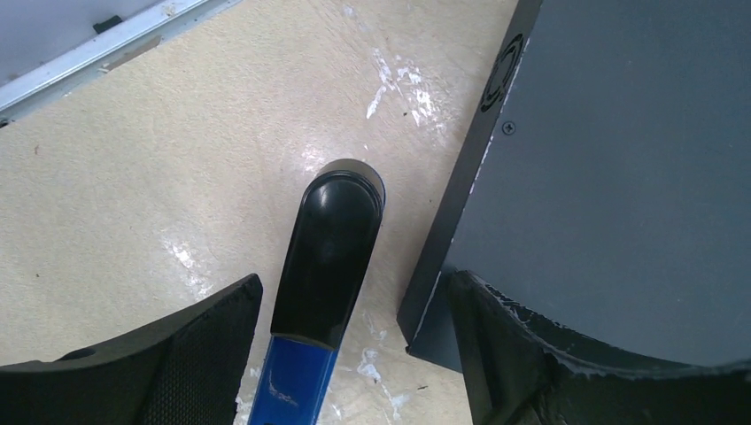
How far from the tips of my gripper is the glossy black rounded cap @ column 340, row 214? 4 cm
